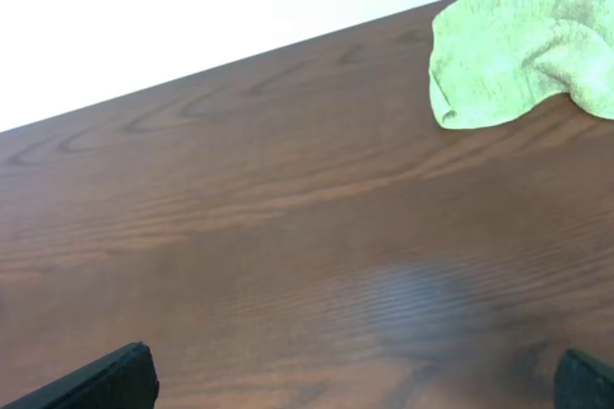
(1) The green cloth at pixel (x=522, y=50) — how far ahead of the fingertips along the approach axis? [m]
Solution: ~0.380 meters
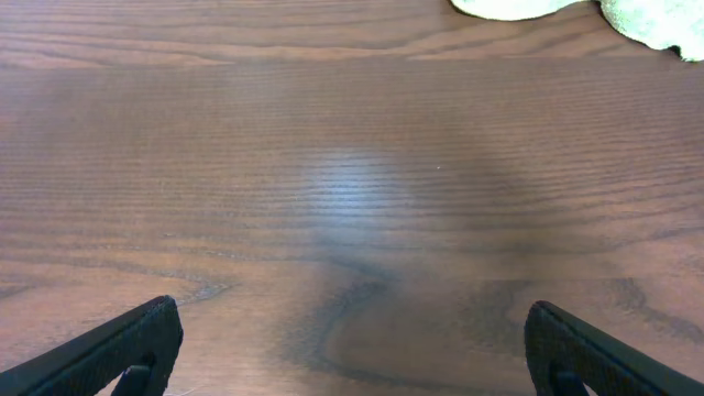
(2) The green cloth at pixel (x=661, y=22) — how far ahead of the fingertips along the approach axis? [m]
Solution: ~0.235 meters
